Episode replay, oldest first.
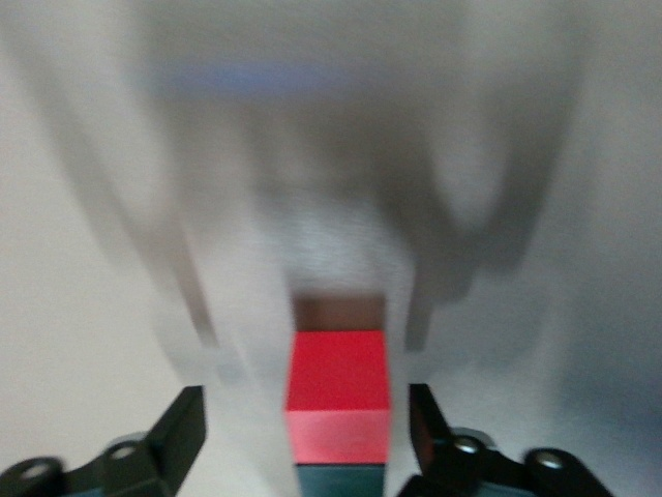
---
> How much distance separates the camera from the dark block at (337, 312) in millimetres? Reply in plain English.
About 153 mm.
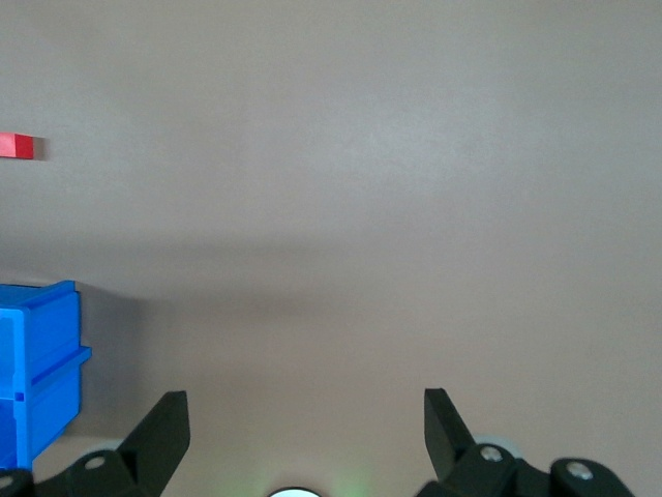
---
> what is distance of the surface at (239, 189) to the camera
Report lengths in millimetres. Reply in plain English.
Estimated at 642 mm.
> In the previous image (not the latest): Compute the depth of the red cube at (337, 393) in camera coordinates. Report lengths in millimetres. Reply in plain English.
It's 126 mm away.
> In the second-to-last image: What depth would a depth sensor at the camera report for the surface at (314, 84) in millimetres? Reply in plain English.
108 mm, roughly.
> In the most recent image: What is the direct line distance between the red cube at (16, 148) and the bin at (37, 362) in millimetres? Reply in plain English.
About 322 mm apart.
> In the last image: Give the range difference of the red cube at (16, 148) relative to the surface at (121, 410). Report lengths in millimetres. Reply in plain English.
Close to -107 mm.
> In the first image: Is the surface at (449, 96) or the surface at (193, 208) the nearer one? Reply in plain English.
The surface at (449, 96) is nearer the lens.
